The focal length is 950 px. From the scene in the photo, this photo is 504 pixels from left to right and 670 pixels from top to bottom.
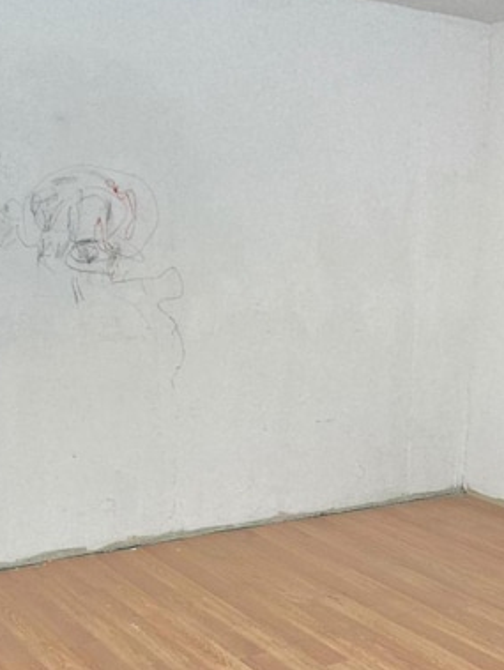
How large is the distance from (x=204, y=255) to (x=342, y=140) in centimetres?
92

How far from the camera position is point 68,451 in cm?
404

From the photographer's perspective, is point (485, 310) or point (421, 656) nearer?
point (421, 656)

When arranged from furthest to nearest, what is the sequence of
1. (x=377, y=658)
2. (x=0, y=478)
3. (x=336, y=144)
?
(x=336, y=144)
(x=0, y=478)
(x=377, y=658)

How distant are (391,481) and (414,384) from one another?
1.75ft

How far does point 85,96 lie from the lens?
12.9ft

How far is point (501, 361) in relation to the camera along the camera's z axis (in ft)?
16.4

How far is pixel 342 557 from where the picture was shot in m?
4.15

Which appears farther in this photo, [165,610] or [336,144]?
[336,144]

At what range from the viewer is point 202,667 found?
3.06 metres

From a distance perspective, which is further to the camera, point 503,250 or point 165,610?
point 503,250

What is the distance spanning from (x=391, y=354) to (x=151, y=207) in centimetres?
153

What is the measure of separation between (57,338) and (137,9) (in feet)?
4.52

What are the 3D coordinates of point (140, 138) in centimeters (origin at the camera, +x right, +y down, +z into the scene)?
(-46, -81, 409)

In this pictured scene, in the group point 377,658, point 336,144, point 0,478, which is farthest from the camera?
point 336,144

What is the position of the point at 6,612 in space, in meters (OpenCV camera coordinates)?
(-0.91, 1.04, 3.49)

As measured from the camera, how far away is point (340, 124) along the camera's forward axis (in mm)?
4600

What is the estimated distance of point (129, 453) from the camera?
4196 mm

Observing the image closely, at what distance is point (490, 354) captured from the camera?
199 inches

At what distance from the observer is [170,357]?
13.9ft

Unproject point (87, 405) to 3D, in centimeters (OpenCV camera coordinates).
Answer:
(-70, 31, 407)

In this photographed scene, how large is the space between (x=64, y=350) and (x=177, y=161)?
0.95 meters

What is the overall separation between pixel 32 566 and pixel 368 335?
199 centimetres
